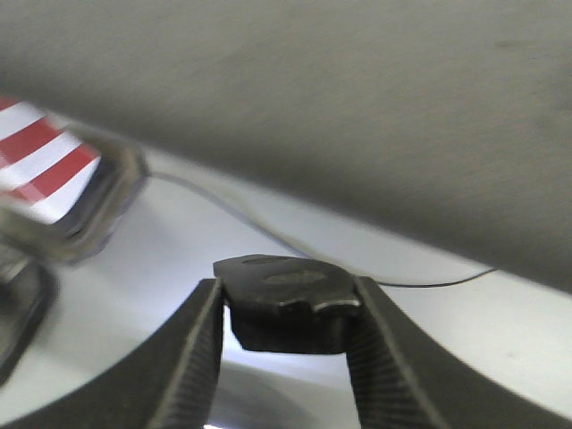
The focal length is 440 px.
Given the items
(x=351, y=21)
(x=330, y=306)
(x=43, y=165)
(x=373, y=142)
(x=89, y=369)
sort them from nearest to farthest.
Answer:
(x=330, y=306) < (x=373, y=142) < (x=351, y=21) < (x=43, y=165) < (x=89, y=369)

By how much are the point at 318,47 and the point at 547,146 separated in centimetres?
19.3

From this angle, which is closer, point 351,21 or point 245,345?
point 245,345

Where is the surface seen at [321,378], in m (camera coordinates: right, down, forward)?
(0.071, 0.354, 0.880)

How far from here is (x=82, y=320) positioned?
0.916 metres

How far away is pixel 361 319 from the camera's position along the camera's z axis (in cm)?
10.0

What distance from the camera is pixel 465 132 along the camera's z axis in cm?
33.0

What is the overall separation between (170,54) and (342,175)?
7.62 inches

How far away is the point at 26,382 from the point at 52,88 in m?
0.719

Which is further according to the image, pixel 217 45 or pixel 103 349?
pixel 103 349

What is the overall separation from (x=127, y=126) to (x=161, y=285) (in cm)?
62.9

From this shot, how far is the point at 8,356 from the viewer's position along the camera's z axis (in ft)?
2.854

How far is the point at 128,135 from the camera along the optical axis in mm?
375

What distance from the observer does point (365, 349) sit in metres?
0.100

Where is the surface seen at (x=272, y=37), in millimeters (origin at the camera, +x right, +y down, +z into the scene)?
(-12, -143, 389)

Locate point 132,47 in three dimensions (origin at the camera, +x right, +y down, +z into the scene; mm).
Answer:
(-138, -137, 402)

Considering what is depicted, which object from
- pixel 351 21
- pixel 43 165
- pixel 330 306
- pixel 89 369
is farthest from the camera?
pixel 89 369

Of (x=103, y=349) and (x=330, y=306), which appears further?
(x=103, y=349)

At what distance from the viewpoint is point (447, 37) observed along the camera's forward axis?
37.1cm

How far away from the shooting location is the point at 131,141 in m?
0.376

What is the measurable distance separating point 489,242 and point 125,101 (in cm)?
30.7

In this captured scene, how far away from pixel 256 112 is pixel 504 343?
31.33 inches

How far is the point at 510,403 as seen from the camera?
63 millimetres
